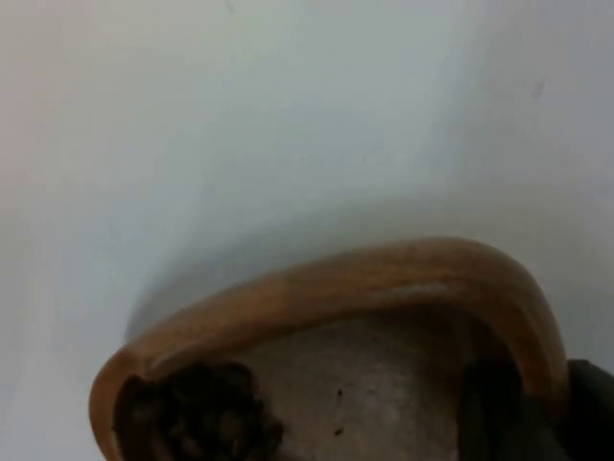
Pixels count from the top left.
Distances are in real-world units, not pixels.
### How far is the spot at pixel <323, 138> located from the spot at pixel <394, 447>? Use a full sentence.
The distance from the spot at pixel <323, 138> to the spot at pixel <394, 447> is 0.075 m.

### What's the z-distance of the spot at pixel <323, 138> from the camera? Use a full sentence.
The spot at pixel <323, 138> lies at roughly 0.135 m from the camera.

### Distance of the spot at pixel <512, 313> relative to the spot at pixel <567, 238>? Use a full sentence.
The estimated distance from the spot at pixel <512, 313> to the spot at pixel <567, 238> is 0.034 m.

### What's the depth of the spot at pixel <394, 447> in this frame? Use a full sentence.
The range from the camera to the spot at pixel <394, 447> is 0.141 m.

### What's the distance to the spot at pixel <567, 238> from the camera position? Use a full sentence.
The z-distance from the camera to the spot at pixel <567, 238> is 0.130 m.

